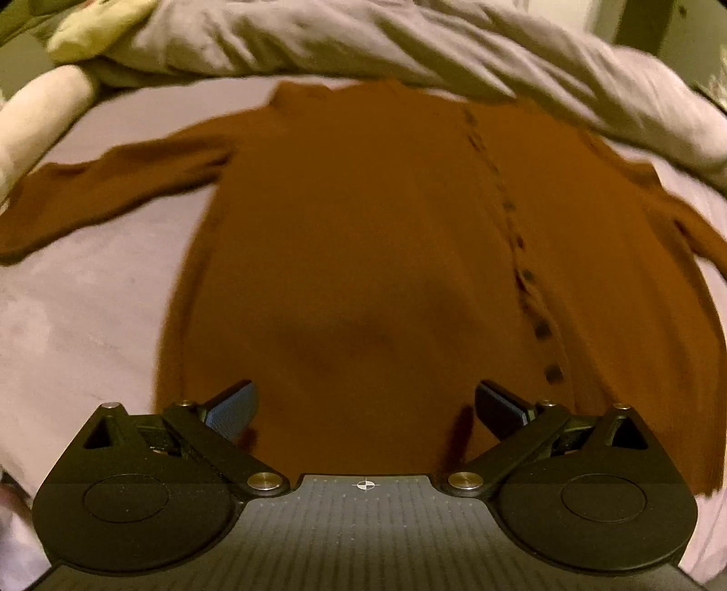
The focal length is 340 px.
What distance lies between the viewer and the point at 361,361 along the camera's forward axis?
0.18m

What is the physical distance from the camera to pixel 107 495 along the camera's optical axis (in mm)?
44

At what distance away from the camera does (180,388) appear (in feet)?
0.52

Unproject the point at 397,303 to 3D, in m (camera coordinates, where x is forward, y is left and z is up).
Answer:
(0.196, -0.019, -0.002)

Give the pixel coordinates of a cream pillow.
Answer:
(37, 118)

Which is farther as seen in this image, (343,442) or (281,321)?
(281,321)

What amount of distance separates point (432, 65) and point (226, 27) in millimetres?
347

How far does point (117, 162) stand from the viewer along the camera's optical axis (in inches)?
10.82

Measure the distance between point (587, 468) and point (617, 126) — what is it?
575 millimetres

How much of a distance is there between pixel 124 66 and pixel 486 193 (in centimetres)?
70.8

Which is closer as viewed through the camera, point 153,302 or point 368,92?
point 153,302

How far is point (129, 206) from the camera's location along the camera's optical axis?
0.831 feet

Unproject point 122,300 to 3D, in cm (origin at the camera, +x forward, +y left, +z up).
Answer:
(20.1, 17.6, -0.1)

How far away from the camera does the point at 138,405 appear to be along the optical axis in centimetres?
16.9

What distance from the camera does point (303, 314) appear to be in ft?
0.64

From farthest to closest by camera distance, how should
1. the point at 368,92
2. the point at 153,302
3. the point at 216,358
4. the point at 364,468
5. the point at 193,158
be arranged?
the point at 368,92
the point at 193,158
the point at 153,302
the point at 216,358
the point at 364,468

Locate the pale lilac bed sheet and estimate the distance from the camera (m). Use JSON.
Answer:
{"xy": [91, 328], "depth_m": 0.186}

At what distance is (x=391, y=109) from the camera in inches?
14.03

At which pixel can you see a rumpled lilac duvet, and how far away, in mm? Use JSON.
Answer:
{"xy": [364, 46], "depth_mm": 391}

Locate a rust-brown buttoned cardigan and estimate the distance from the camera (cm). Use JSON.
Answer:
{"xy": [364, 237], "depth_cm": 23.0}

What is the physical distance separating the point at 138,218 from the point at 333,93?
10.83 inches
